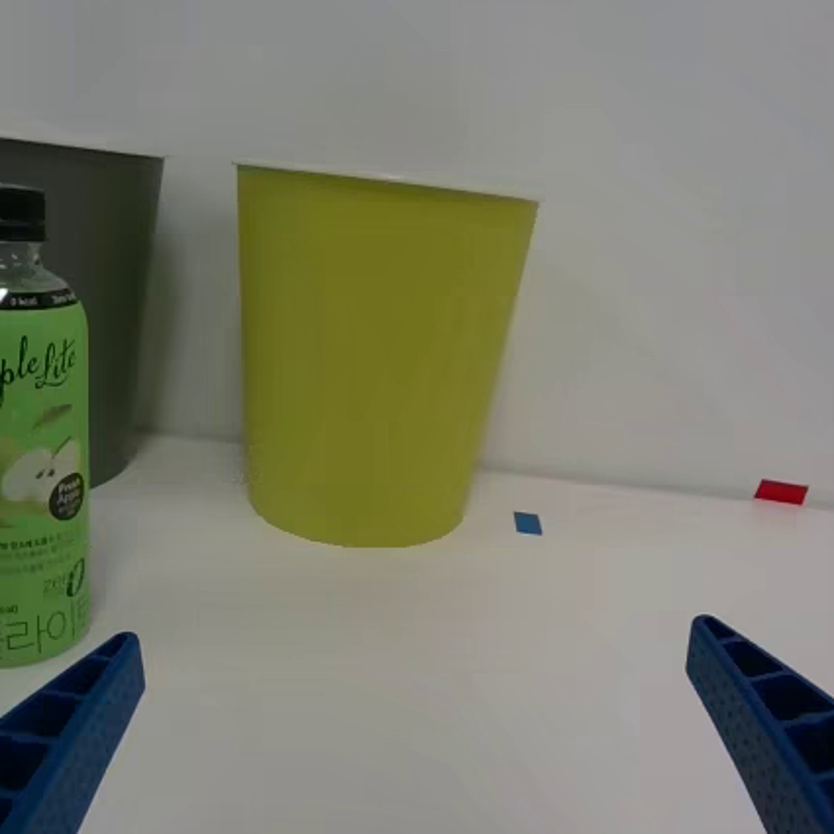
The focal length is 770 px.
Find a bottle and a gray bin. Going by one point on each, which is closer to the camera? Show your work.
Bottle: at (18, 454), depth ≈ 31.1 cm
Gray bin: at (101, 222), depth ≈ 46.8 cm
Compare the depths: 31.1 < 46.8
Closer: bottle
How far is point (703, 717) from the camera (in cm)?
37.0
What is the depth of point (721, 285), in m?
0.614
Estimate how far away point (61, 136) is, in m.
0.568
